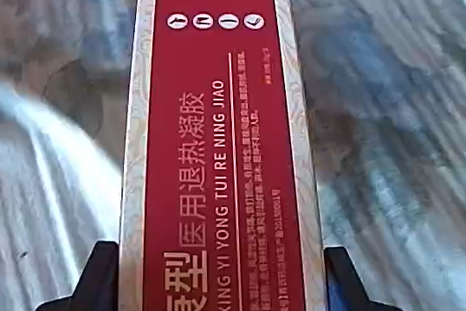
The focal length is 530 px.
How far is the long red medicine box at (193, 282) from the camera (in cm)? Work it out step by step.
True size ≈ 4.2 cm
Edges: (120, 284), (324, 280)
Size in the image = √((324 - 120)² + (284 - 280)²) = 204 px
Depth = focal length · true size / size in the image = 530 · 4.2 / 204 = 10.9 cm
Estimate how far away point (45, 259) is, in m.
0.186
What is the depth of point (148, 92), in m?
0.128
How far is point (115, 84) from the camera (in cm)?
23.6
